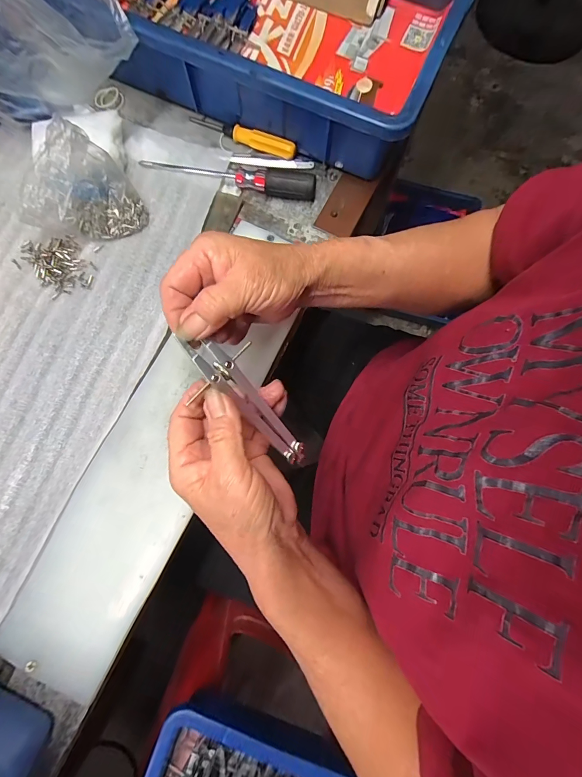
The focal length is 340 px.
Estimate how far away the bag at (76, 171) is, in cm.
30.0
